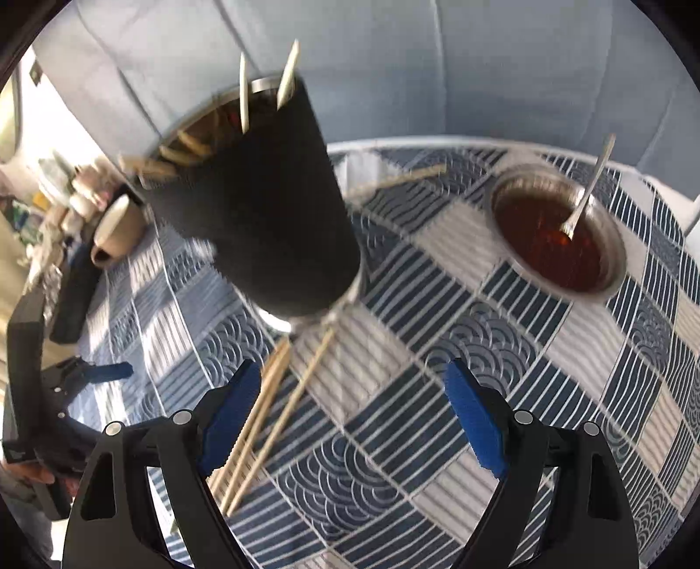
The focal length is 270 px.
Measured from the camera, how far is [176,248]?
0.314 m

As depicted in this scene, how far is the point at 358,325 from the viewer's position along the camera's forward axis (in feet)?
0.691

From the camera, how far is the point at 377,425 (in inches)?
6.80

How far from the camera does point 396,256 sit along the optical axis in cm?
23.2

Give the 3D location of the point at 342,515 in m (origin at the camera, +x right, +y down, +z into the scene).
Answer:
(-0.005, 0.162, 0.144)

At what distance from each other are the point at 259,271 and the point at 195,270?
19.1 centimetres

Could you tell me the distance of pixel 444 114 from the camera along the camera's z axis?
0.252m

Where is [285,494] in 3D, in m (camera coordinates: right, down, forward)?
(-0.049, 0.156, 0.158)

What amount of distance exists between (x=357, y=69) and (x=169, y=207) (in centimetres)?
24.6

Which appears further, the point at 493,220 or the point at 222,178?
the point at 493,220

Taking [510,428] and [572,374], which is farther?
[572,374]

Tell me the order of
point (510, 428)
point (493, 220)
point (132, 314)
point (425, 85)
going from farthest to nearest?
1. point (132, 314)
2. point (425, 85)
3. point (493, 220)
4. point (510, 428)

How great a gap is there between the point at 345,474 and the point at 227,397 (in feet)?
0.419

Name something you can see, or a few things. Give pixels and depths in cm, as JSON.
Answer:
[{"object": "black holder", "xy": [262, 201], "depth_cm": 11.2}]

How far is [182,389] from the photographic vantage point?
0.217 m

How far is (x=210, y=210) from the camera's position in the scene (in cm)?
10.3

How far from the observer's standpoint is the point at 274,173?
106 mm

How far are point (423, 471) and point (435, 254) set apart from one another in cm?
17.4
